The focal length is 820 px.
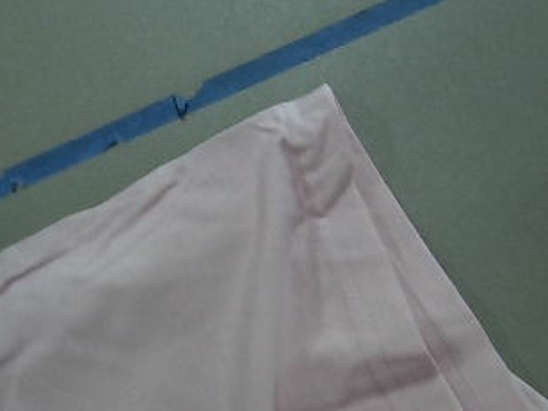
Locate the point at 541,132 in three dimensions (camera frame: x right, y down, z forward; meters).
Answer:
(0.095, -0.026, 0.291)

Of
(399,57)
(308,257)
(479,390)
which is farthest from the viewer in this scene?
(399,57)

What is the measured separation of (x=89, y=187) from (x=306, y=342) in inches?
3.75

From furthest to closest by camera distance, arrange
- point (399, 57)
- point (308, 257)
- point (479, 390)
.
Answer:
point (399, 57)
point (308, 257)
point (479, 390)

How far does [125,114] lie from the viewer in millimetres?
304

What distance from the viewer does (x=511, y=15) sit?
0.309 metres

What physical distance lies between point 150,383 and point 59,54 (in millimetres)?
132

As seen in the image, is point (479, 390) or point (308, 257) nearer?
point (479, 390)

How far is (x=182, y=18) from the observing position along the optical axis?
0.317m

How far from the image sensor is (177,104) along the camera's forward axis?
30.4cm

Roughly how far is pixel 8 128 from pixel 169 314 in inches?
3.75

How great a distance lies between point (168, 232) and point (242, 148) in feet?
0.132

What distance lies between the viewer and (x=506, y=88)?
0.298 metres

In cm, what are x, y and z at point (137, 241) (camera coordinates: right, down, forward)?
(-4.7, 1.2, 28.4)

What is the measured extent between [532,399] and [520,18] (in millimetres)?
141

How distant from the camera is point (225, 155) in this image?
29.4 centimetres

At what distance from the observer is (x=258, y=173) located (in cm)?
29.1

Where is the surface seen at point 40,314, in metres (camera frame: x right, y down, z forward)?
(-0.079, 0.037, 0.277)

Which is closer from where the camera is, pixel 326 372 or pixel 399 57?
pixel 326 372

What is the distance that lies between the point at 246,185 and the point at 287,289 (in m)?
0.040

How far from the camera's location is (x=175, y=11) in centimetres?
31.9

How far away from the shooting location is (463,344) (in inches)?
10.47
